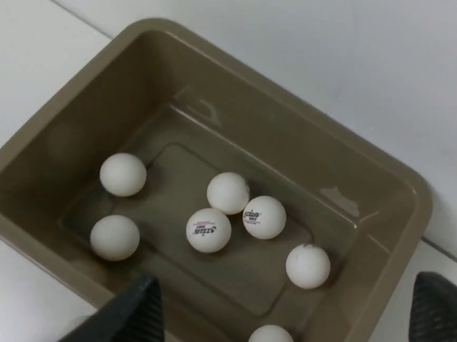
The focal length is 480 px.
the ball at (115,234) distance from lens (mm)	381
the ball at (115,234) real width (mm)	38
